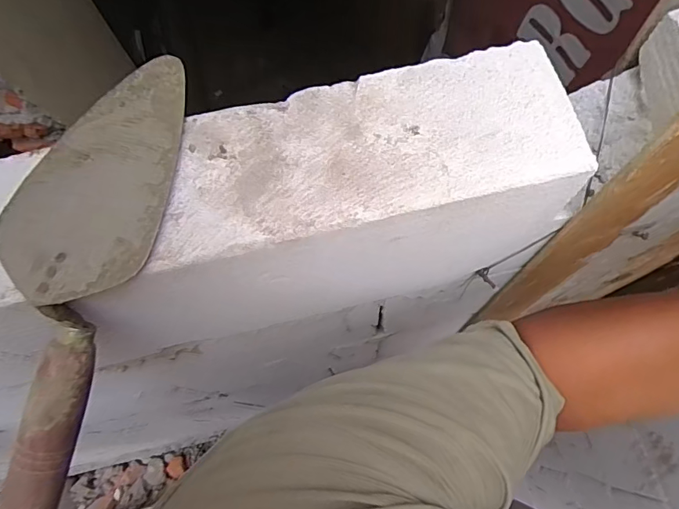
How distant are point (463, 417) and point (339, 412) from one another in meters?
0.081

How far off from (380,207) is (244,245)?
3.18 inches

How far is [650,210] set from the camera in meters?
0.333

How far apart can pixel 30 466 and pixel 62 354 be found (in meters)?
0.071

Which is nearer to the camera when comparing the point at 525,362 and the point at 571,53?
the point at 525,362

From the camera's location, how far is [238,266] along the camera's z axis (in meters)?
0.284

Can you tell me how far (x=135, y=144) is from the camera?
0.280 m

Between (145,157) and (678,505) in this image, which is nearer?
(145,157)

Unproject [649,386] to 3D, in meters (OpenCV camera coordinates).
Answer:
(0.210, 0.090, 0.305)

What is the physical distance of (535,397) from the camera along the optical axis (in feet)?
1.023

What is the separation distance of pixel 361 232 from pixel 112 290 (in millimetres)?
144

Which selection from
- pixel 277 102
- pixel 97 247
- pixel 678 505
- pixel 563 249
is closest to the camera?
pixel 97 247

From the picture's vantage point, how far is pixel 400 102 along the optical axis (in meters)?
0.289

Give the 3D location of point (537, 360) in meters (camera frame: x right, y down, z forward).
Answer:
(0.143, 0.077, 0.329)

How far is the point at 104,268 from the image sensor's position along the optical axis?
9.97 inches

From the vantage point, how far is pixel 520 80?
0.288m

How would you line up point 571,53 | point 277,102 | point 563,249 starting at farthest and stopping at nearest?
1. point 571,53
2. point 563,249
3. point 277,102

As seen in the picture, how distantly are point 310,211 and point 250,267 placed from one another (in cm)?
5.6

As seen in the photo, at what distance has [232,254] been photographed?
0.266 metres

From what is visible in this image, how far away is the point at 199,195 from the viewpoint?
0.275m

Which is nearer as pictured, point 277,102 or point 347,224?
point 347,224

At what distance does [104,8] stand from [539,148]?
1.540 m

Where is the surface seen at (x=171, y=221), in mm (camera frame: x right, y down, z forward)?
(-97, -19, 268)
